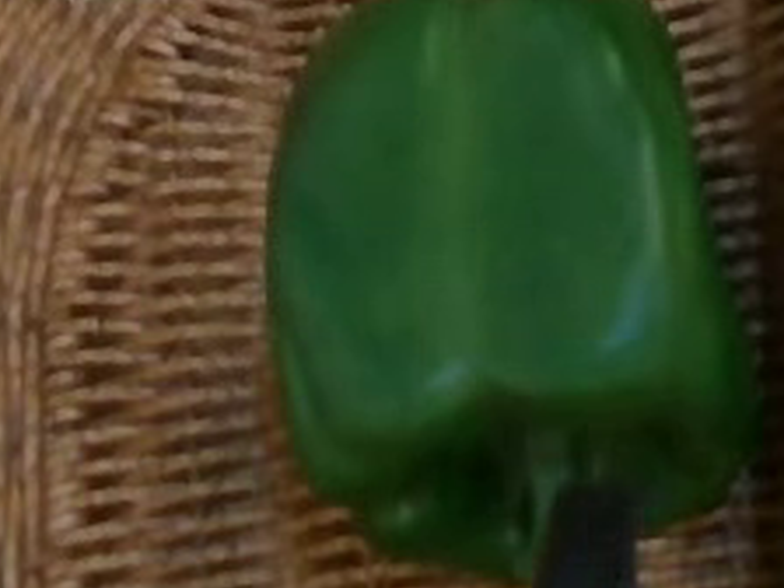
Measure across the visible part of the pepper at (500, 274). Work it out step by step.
Physical span: about 6.6 cm
Endpoints: (268, 334), (708, 221)
Apparent span = sqrt((708 - 268)^2 + (334 - 221)^2) = 454 px
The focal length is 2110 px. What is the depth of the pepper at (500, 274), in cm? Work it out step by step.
Distance = focal length * physical span / apparent span = 2110 * 6.6 / 454 = 30.7 cm
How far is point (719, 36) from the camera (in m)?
0.37
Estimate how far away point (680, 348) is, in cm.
29.3
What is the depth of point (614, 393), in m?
0.29
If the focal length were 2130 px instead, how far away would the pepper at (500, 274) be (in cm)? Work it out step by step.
Distance = focal length * physical span / apparent span = 2130 * 6.6 / 454 = 31.0 cm
